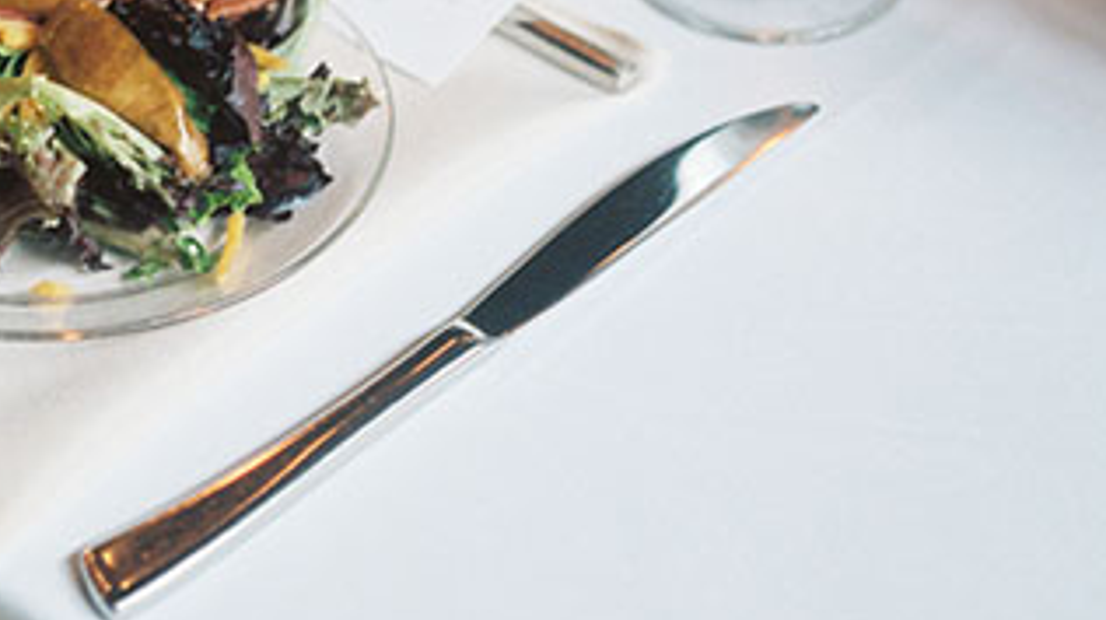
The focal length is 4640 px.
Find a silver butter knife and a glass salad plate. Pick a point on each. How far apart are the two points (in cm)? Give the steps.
Silver butter knife: pixel (428, 359), depth: about 114.2 cm
Glass salad plate: pixel (29, 267), depth: about 115.3 cm
Difference in the image plane: about 10.0 cm
Depth difference = 115.3 - 114.2 = 1.1 cm
Straight-line distance = sqrt(difference in the image plane^2 + depth difference^2) = sqrt(10.0^2 + 1.1^2) = 10.1 cm
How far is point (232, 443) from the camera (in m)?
1.130
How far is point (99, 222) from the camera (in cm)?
115.4
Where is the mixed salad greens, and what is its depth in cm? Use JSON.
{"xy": [54, 92], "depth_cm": 114.3}
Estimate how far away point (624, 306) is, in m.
1.168
